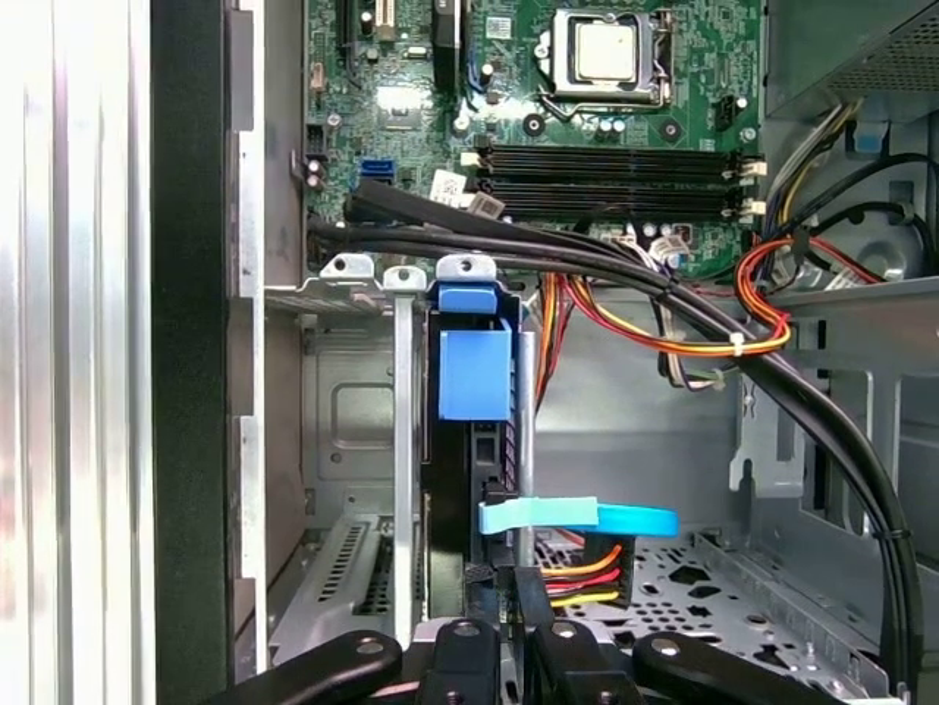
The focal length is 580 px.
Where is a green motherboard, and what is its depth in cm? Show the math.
Pixel: (376, 106)
Endpoints: (307, 109), (759, 109)
Size in the image = 759 - 307 = 452 px
True size ≈ 24.5 cm
Distance from the camera = focal length * true size / size in the image = 580 * 24.5 / 452 = 31.4 cm
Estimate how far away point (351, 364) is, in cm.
31.9
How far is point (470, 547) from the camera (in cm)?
17.6
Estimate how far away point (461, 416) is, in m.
0.169
